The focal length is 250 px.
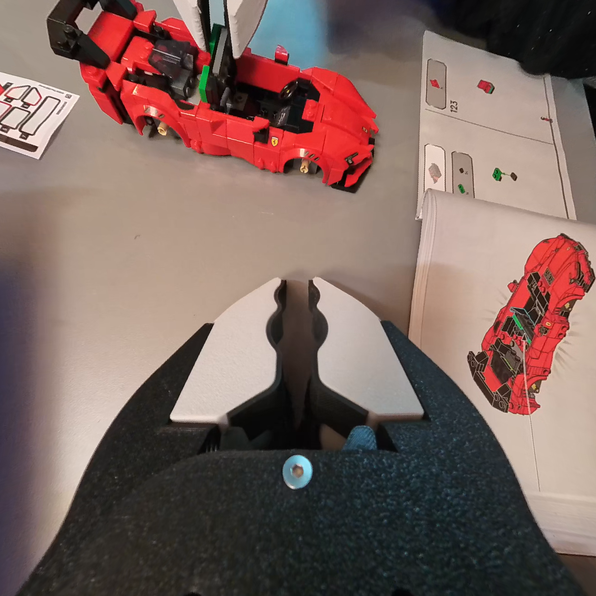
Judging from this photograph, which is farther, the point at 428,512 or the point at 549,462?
the point at 549,462

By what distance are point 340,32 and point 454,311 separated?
247 mm

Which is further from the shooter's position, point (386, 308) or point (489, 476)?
point (386, 308)

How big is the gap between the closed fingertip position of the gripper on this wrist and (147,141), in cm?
13.3

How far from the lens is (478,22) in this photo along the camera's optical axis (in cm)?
21.8

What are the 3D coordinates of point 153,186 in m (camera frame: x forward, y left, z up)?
(0.153, 0.088, 0.068)

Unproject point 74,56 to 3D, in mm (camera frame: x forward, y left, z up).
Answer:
(124, 111, 120)

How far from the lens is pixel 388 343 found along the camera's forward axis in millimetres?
85

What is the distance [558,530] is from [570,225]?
176 millimetres

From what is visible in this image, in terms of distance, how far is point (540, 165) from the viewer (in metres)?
0.20

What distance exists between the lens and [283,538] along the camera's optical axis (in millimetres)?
42

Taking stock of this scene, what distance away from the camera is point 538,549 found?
0.04 metres

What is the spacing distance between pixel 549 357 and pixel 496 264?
0.06 m

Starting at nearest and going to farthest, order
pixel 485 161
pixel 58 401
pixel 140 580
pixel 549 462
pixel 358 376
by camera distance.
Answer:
pixel 140 580 → pixel 358 376 → pixel 58 401 → pixel 549 462 → pixel 485 161

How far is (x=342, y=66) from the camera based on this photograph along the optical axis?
20.1cm

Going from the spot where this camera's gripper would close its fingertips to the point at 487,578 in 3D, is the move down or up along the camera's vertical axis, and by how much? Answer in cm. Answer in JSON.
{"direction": "down", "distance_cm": 5.1}

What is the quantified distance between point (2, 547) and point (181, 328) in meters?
0.11

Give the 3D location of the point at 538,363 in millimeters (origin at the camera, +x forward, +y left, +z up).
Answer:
(150, -144, -40)

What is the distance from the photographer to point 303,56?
0.649 feet

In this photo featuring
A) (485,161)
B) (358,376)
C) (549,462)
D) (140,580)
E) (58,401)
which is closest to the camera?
(140,580)

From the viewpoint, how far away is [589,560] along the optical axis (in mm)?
129

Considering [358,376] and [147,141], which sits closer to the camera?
[358,376]

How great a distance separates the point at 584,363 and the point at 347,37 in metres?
0.30

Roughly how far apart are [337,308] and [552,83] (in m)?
0.33

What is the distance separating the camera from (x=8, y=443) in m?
0.11

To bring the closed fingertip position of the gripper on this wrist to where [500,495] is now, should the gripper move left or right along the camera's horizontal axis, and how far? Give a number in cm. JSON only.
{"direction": "right", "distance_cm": 4.0}

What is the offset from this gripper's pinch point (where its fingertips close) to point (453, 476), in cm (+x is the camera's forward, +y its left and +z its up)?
(-9.2, -3.2, -4.6)
